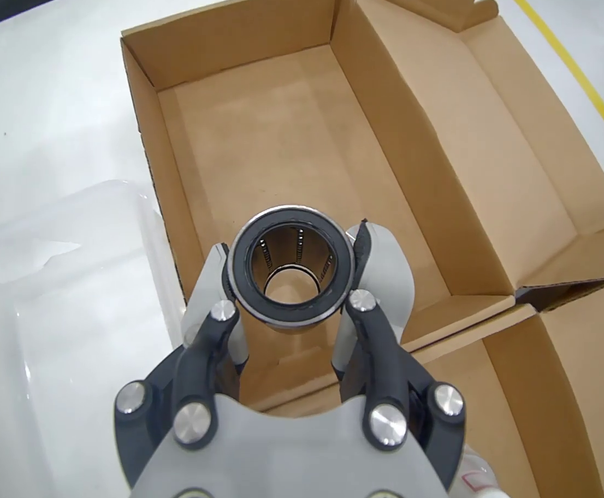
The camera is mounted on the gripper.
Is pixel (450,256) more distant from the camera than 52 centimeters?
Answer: no
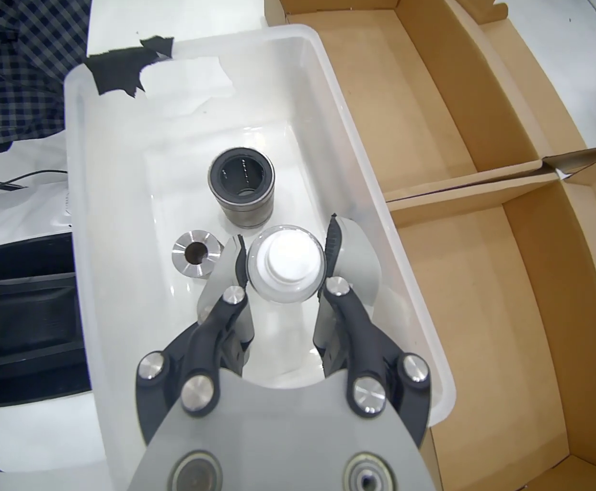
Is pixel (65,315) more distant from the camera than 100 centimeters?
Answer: no
